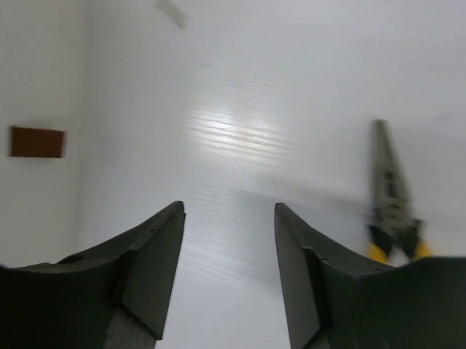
1. Are my fingertips within 0.05 m of the pliers?
no
